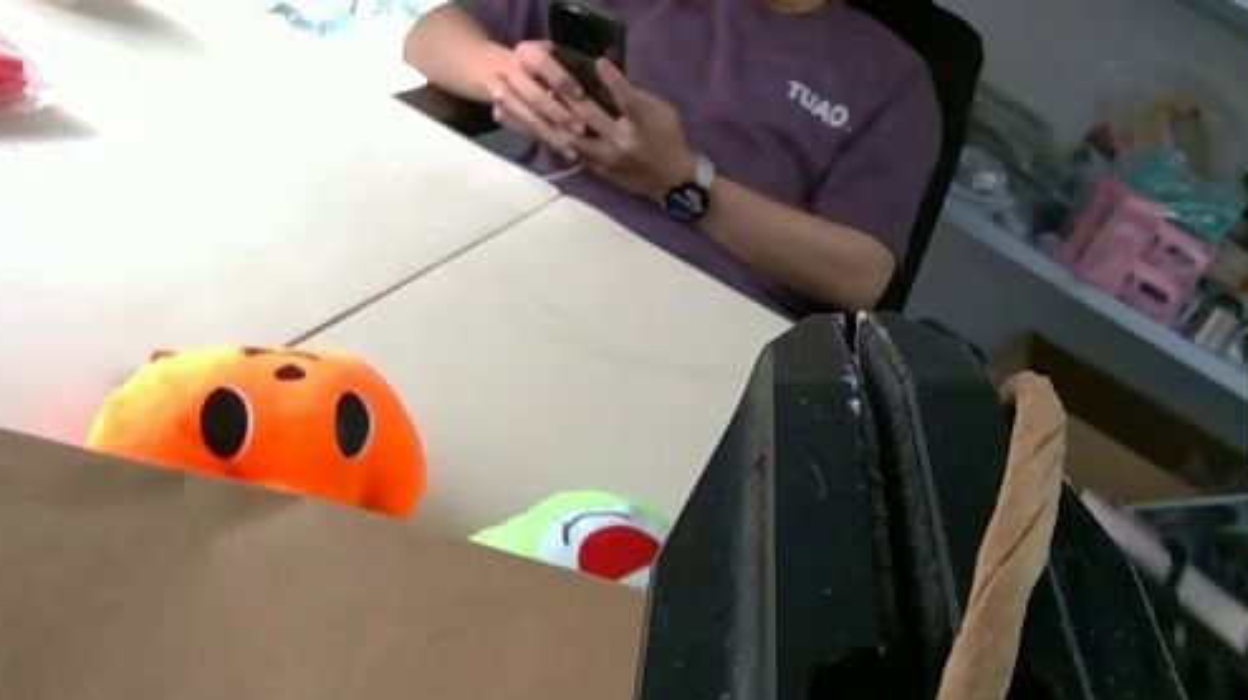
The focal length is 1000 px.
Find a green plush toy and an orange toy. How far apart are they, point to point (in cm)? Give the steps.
Green plush toy: pixel (594, 534), depth ≈ 30.0 cm
Orange toy: pixel (309, 420), depth ≈ 29.7 cm
Offset across the image ≈ 9.2 cm
Depth offset = 30.0 − 29.7 = 0.3 cm
Distance = √(offset across the image² + depth offset²) = √(9.2² + 0.3²) = 9.2 cm
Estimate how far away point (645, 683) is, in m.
0.061
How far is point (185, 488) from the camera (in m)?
0.203
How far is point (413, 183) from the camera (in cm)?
59.0
